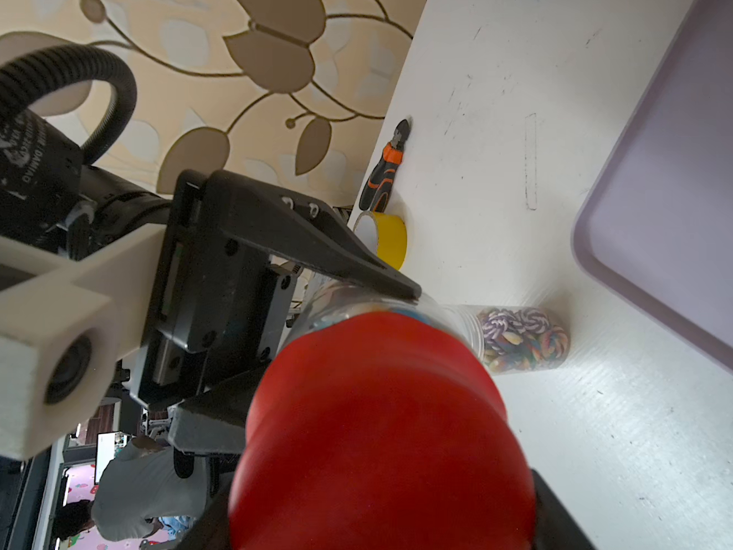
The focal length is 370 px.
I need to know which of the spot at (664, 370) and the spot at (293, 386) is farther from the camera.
The spot at (664, 370)
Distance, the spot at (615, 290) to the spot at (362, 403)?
Roughly 278 mm
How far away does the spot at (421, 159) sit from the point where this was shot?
Roughly 513 mm
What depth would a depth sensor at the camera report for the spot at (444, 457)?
Roughly 70 mm
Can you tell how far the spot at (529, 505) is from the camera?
Roughly 74 mm
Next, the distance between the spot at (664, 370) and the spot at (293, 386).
Roughly 285 mm
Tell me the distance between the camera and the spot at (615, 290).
Roughly 275 mm
